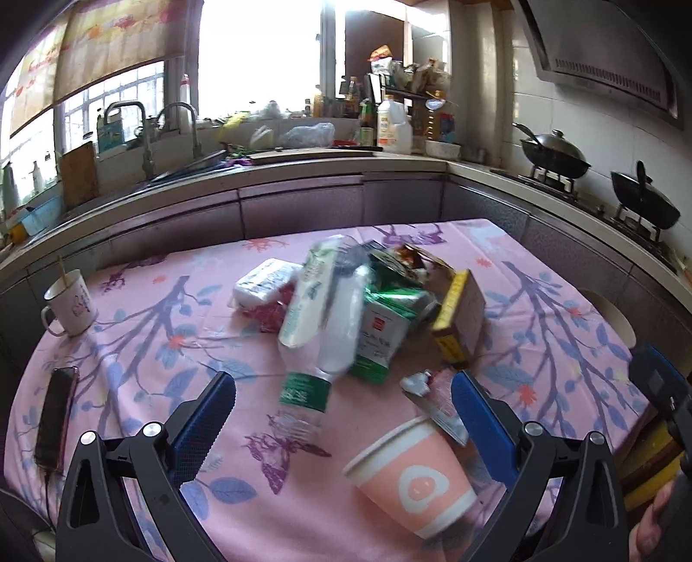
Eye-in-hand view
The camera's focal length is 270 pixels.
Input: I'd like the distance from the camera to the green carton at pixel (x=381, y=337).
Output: Approximately 27.1 cm
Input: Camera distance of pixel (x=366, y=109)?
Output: Approximately 96.3 cm
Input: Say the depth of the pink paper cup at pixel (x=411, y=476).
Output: Approximately 14.7 cm
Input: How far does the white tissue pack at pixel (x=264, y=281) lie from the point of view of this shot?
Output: Approximately 33.7 cm
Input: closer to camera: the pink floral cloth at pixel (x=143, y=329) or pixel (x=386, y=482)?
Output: Pixel (x=386, y=482)
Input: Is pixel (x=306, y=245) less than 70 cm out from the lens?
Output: Yep
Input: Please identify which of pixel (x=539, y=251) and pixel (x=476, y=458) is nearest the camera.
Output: Pixel (x=476, y=458)
